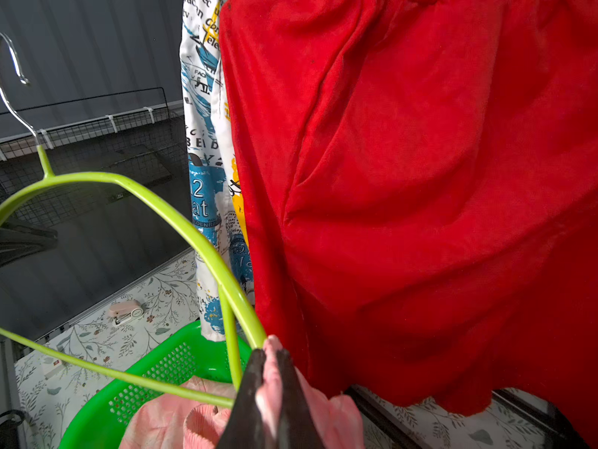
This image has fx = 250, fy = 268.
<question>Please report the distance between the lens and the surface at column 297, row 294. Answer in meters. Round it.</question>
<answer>0.31 m</answer>
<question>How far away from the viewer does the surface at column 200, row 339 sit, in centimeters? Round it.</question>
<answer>44 cm</answer>
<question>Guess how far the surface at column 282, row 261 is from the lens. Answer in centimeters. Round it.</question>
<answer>27 cm</answer>
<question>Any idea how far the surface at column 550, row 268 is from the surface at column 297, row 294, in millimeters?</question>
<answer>262 mm</answer>
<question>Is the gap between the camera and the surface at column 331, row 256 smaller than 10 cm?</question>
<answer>No</answer>
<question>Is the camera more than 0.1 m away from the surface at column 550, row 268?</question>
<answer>Yes</answer>
